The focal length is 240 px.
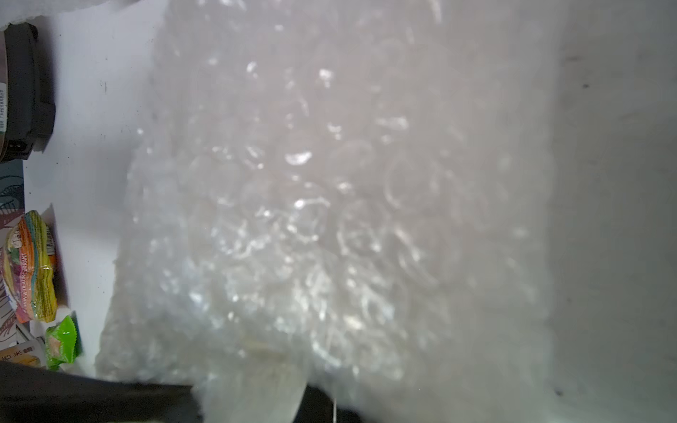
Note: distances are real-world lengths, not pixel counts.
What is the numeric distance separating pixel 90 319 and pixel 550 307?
1.371 feet

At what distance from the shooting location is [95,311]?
0.875 feet

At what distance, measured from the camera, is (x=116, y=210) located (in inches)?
8.96

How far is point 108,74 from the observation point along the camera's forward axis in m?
0.22

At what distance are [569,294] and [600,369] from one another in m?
0.03

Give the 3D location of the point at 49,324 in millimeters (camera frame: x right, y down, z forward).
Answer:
(-417, 151, 338)

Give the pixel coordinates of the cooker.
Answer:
(16, 90)

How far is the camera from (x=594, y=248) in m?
0.08

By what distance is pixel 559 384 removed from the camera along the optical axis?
0.291 feet

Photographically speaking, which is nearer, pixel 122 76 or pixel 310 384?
pixel 310 384

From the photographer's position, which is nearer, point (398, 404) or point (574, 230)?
point (574, 230)

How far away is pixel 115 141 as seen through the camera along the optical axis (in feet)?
0.73

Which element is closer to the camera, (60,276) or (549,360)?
(549,360)

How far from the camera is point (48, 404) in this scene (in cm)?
7.8

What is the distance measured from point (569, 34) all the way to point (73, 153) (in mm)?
424

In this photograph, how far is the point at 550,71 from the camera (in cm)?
8.3

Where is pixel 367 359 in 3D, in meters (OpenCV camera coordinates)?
(0.013, 0.062, 0.108)

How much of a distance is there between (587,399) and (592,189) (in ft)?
0.22
